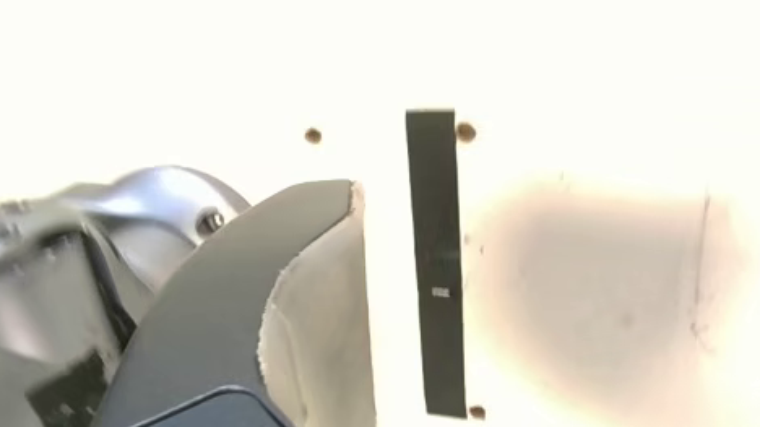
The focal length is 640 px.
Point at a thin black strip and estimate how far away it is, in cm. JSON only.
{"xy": [436, 262], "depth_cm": 27.7}
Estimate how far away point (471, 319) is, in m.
0.283
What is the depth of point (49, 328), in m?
0.229
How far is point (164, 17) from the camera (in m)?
0.269
